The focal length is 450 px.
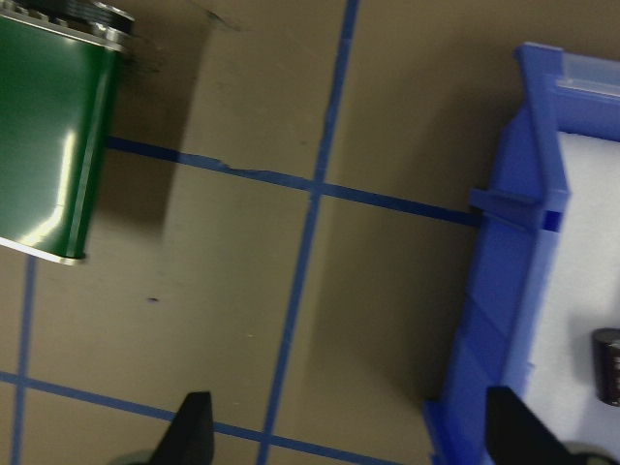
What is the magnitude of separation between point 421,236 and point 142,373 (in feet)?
0.916

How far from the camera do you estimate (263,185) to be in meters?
0.377

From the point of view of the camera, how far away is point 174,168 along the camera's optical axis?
37.7cm

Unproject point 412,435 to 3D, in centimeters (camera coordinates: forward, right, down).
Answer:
(40.7, 8.8, 18.8)

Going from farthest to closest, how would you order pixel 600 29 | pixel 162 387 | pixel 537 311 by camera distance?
pixel 162 387
pixel 600 29
pixel 537 311

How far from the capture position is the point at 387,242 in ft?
1.243

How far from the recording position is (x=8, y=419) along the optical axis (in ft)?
1.399

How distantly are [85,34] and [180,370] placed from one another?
0.928ft

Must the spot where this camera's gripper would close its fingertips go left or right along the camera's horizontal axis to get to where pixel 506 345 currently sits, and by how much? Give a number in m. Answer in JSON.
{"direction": "right", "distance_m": 0.104}

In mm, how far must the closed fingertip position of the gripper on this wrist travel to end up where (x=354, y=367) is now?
248

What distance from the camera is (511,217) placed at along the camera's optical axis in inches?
11.40

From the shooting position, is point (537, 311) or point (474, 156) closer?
point (537, 311)

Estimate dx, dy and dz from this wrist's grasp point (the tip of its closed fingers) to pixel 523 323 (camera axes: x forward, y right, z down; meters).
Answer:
(0.099, 0.109, -0.006)

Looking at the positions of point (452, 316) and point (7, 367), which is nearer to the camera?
point (452, 316)

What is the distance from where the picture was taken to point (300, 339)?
39.7 cm

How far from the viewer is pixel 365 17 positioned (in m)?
0.350

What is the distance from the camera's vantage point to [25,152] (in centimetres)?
32.0

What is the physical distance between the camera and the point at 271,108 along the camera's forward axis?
0.365 meters

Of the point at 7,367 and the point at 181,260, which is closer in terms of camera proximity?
the point at 181,260

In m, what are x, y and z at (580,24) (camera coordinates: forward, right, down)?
(0.342, 0.204, -0.158)

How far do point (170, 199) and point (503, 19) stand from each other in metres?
0.303

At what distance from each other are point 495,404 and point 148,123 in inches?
13.23

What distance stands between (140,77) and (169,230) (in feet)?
0.417

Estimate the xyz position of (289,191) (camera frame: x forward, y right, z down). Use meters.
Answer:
(0.377, -0.023, -0.032)

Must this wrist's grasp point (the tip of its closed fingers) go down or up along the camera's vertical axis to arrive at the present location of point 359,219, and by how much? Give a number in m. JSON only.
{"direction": "up", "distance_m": 0.069}

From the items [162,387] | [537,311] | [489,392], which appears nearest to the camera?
[489,392]

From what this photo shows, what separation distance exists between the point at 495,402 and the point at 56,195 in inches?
12.52
